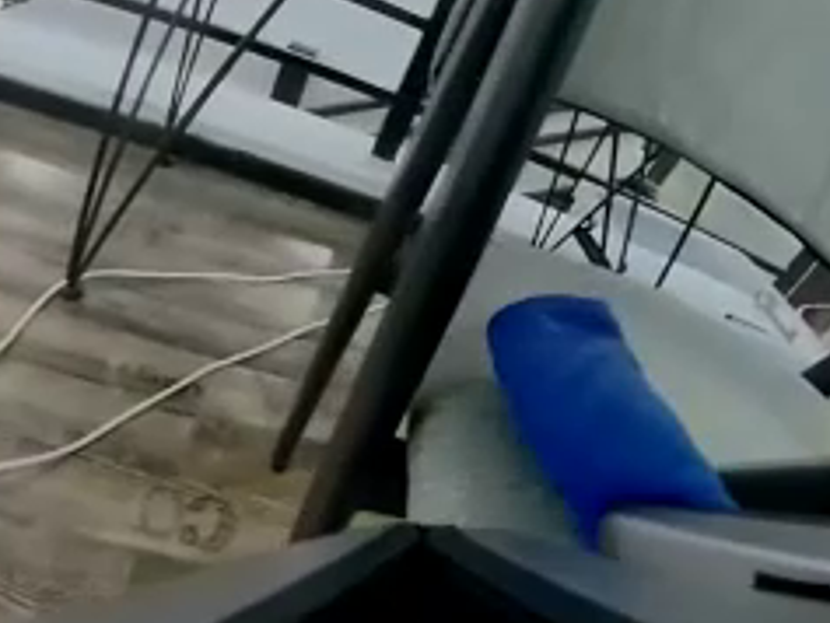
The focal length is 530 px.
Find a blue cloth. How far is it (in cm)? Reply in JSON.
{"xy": [586, 411], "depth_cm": 16.3}
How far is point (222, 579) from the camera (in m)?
0.080
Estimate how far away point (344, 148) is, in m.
1.197
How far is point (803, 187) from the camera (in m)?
0.430
